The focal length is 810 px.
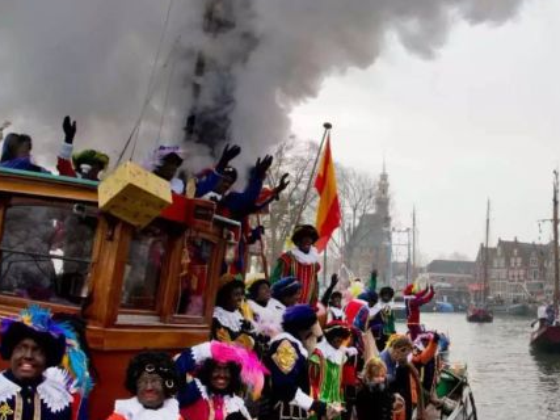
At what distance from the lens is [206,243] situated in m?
6.45

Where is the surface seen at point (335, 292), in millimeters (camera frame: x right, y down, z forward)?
(871, 1290, 12699)

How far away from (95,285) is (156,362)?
1.20 metres

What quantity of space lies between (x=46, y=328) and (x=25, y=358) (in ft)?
0.58

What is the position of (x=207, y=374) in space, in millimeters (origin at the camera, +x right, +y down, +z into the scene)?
(-436, 1017, 5077)

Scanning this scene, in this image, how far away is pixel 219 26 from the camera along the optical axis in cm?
1242

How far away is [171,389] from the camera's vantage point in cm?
440

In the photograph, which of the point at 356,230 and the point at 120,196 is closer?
the point at 120,196

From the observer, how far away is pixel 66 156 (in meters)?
7.29

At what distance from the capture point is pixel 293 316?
269 inches

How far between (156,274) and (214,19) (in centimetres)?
734

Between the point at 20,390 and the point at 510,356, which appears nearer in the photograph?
the point at 20,390

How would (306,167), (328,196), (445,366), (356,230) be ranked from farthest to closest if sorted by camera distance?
(356,230) → (306,167) → (445,366) → (328,196)

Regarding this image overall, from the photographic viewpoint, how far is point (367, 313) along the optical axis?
11.8m

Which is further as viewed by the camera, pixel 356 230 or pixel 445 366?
pixel 356 230

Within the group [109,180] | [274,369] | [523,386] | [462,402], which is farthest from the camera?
[523,386]

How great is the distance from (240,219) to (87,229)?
1.80 m

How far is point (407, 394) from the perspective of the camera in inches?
399

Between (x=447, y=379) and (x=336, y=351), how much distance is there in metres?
9.76

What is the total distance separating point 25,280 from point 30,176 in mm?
686

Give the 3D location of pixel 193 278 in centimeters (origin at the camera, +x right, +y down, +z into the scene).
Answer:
(-65, 53, 635)

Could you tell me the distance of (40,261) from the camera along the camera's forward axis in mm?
5545

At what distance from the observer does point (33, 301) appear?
5.45 metres
